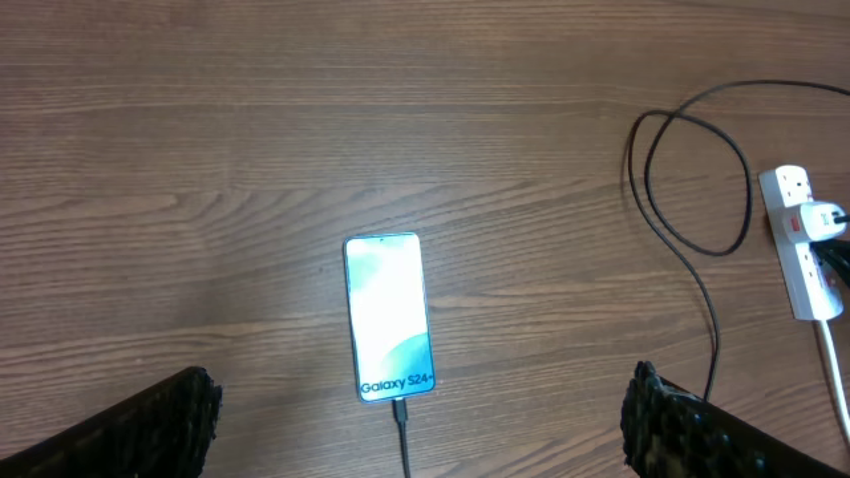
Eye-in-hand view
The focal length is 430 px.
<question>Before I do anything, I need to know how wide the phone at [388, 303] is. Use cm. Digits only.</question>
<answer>7.4</answer>
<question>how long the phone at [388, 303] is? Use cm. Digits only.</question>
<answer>15.8</answer>
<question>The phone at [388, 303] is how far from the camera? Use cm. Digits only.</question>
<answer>42.4</answer>
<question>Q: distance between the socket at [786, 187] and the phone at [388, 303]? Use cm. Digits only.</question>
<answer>55.5</answer>
